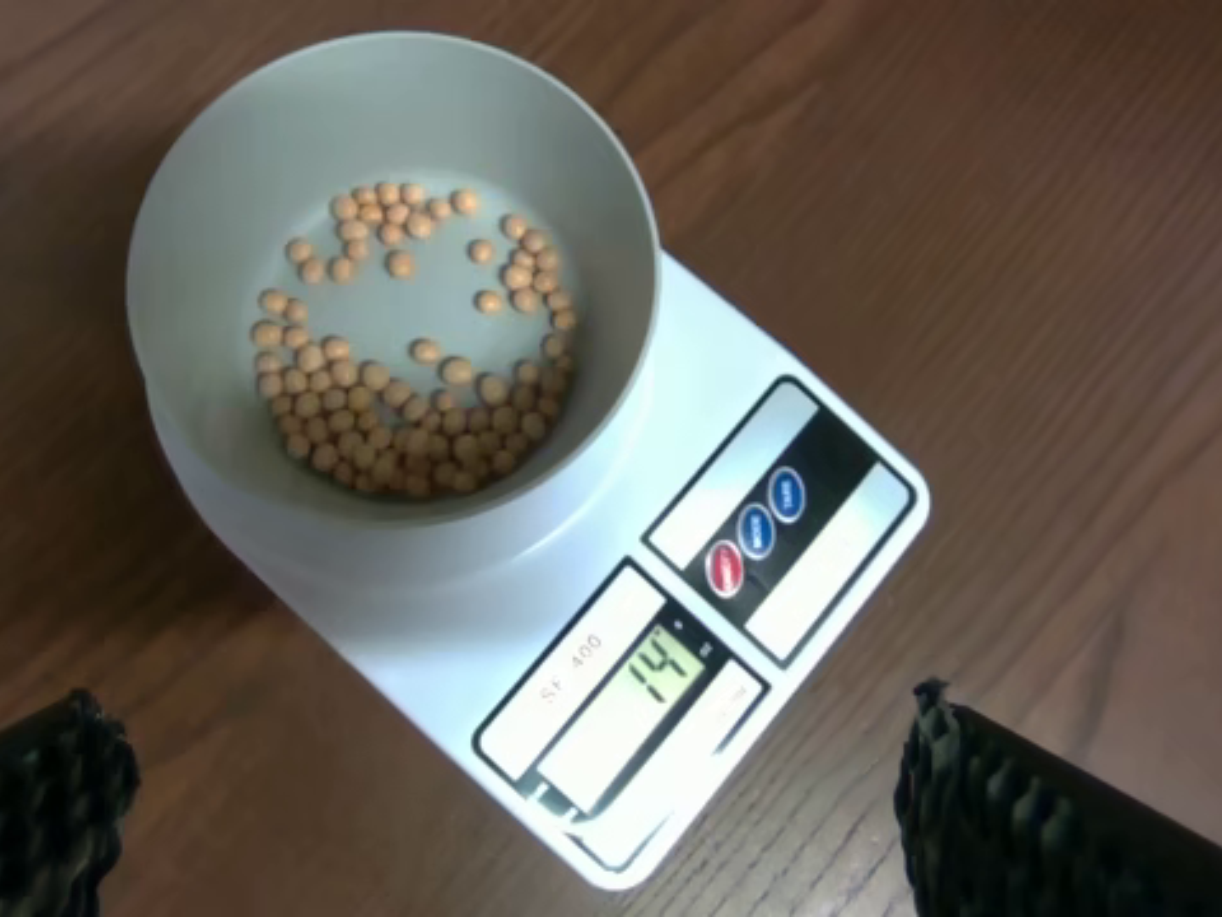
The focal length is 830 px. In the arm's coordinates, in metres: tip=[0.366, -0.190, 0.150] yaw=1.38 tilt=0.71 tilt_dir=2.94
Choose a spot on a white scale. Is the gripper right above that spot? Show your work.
White scale: pixel (594, 663)
Spot straight below the gripper: (507, 705)
Offset right in the image ≈ 0.024 m
Offset up in the image ≈ 0.012 m
Image right, in the arm's axes = (cos(yaw), sin(yaw)) = (cos(1.38), sin(1.38)) = (0.190, 0.982)
Image up, in the arm's axes = (-sin(yaw), cos(yaw)) = (-0.982, 0.190)
Move = offset right · image right + offset up · image up = 0.024 · (0.190, 0.982) + 0.012 · (-0.982, 0.190) = (-0.007, 0.026) m
Goal = tip + move = (0.366, -0.190) + (-0.007, 0.026) = (0.359, -0.164) m
Length of the move = √((-0.007)² + 0.026²) = 0.027 m
Lined up (within 0.02 m)? 0.027 ≥ 0.02, so no
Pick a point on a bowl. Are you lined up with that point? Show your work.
Bowl: pixel (390, 105)
Spot straight below the gripper: (507, 705)
Offset right in the image ≈ -0.031 m
Offset up in the image ≈ 0.152 m
Image right, in the arm's axes = (cos(yaw), sin(yaw)) = (cos(1.38), sin(1.38)) = (0.190, 0.982)
Image up, in the arm's axes = (-sin(yaw), cos(yaw)) = (-0.982, 0.190)
Move = offset right · image right + offset up · image up = -0.031 · (0.190, 0.982) + 0.152 · (-0.982, 0.190) = (-0.155, -0.002) m
Goal = tip + move = (0.366, -0.190) + (-0.155, -0.002) = (0.211, -0.192) m
Length of the move = √((-0.155)² + (-0.002)²) = 0.155 m
Lined up (within 0.02 m)? 0.155 ≥ 0.02, so no
